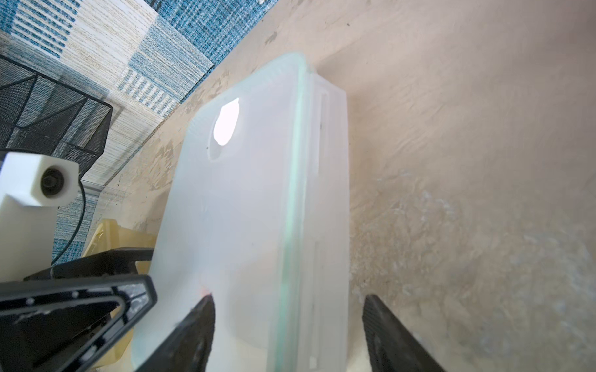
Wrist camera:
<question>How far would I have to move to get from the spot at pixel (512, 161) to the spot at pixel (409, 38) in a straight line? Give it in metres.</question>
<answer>approximately 0.118 metres</answer>
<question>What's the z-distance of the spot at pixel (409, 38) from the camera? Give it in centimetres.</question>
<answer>approximately 18.0 centimetres</answer>
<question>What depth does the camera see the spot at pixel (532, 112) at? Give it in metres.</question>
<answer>approximately 0.122 metres</answer>
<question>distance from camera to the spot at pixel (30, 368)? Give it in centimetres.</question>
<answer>approximately 11.0 centimetres</answer>
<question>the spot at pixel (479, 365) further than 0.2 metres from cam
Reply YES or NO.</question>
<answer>NO</answer>
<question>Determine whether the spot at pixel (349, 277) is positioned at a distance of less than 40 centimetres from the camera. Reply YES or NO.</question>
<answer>YES</answer>
